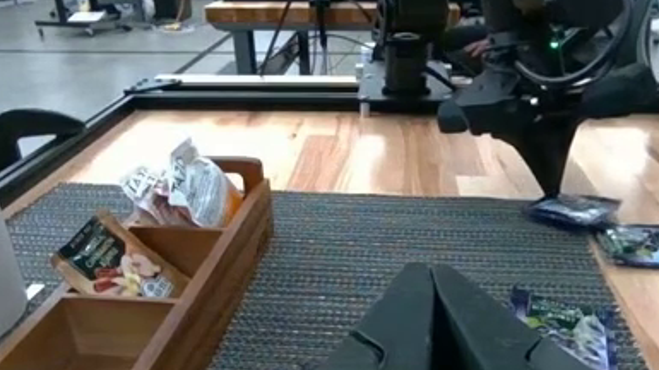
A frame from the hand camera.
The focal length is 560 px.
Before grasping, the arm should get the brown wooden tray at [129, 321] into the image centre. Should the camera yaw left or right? Left.
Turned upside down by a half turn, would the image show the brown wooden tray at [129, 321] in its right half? Yes.
